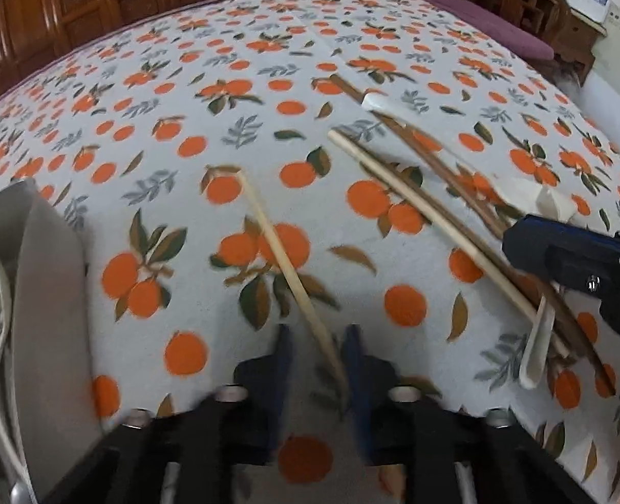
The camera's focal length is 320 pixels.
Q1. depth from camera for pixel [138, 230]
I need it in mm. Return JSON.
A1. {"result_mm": 160}

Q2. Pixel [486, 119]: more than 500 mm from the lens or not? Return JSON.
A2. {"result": false}

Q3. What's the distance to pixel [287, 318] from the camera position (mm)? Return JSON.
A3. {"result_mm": 135}

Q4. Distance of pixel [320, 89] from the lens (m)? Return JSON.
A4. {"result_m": 0.229}

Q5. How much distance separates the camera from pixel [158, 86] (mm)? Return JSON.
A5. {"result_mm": 245}

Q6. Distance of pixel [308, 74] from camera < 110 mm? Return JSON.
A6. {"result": false}

